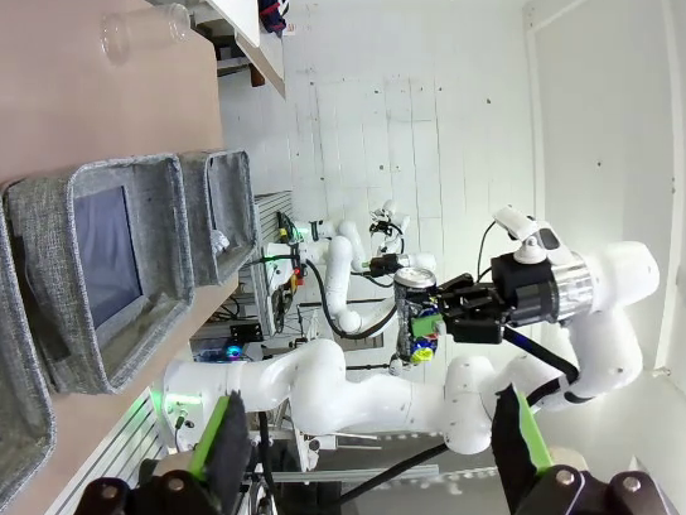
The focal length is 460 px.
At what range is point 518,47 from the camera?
10.482 ft

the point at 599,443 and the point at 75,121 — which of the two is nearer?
the point at 75,121

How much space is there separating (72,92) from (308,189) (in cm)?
307.6

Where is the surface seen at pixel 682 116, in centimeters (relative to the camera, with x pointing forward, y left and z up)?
(158.7, -152.4, 65.8)

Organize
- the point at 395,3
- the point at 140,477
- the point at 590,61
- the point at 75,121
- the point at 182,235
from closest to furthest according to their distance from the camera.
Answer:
the point at 75,121
the point at 182,235
the point at 140,477
the point at 590,61
the point at 395,3

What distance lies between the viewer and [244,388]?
2.989 feet

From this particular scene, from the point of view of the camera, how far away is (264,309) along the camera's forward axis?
1.978 metres

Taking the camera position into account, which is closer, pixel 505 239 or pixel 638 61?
pixel 638 61

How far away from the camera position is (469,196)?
3.503 meters

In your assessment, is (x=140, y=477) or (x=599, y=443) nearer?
(x=140, y=477)

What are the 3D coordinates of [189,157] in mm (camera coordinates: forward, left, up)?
(698, 246, 163)

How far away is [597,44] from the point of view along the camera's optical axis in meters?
2.205

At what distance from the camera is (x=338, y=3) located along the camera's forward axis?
312.4 cm

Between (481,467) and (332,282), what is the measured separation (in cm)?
269.0

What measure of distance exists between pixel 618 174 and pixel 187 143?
2318 mm

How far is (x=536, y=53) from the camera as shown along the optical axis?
10.093ft

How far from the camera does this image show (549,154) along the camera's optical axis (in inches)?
123.91

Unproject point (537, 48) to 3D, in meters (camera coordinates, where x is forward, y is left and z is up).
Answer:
(3.021, -1.471, 1.605)

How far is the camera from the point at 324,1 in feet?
10.135

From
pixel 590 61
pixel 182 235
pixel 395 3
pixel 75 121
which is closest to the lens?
pixel 75 121

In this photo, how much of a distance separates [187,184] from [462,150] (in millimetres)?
3057

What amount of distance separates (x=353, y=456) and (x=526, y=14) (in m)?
3.962

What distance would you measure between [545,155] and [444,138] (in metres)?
0.799
